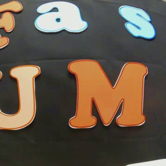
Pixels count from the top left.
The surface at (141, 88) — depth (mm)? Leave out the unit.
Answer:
629
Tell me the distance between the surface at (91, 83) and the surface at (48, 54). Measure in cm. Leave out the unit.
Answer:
21.5
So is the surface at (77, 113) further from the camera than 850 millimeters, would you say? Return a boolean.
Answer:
False
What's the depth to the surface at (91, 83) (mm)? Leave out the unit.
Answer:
593
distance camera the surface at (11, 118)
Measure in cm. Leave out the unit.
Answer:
53.6
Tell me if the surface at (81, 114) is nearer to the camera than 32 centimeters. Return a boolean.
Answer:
False
